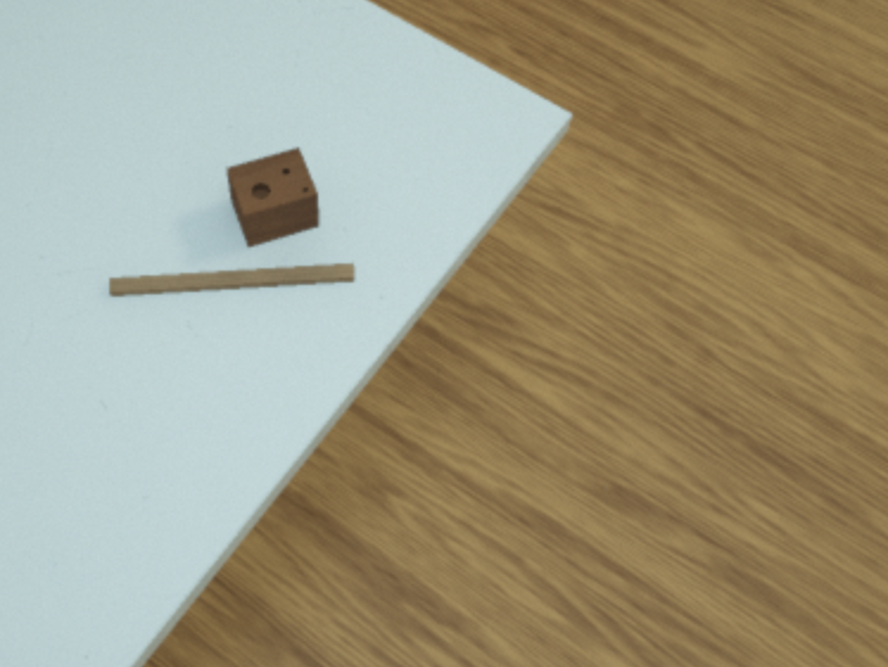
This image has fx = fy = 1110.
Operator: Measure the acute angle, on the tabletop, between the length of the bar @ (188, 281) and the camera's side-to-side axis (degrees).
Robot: About 7°
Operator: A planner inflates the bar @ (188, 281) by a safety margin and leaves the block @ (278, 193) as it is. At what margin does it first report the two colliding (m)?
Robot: About 0.026m
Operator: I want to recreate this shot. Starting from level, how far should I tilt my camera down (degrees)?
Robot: About 63°
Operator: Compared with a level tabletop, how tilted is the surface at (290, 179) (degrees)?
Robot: About 1°
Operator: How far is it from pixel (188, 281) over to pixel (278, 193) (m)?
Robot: About 0.108m
